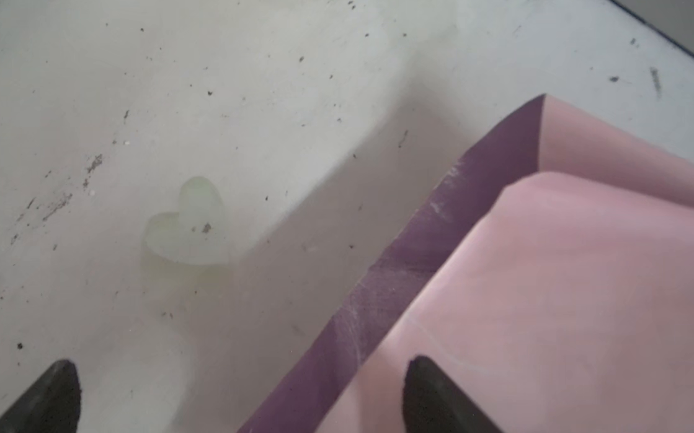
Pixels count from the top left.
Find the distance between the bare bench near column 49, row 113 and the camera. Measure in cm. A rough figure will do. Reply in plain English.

Maybe 15 cm.

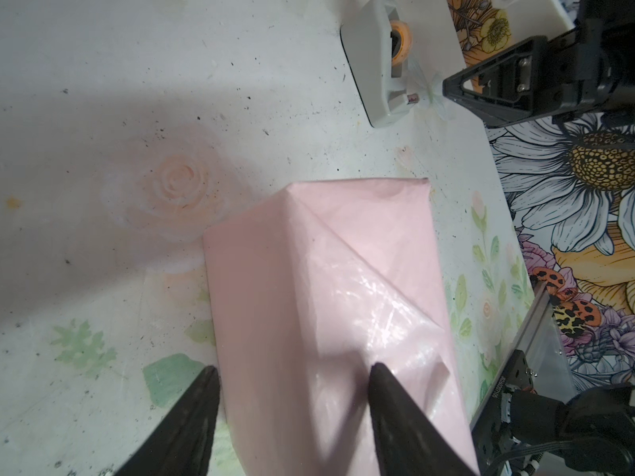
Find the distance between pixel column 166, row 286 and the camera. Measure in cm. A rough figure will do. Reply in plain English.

Maybe 17 cm.

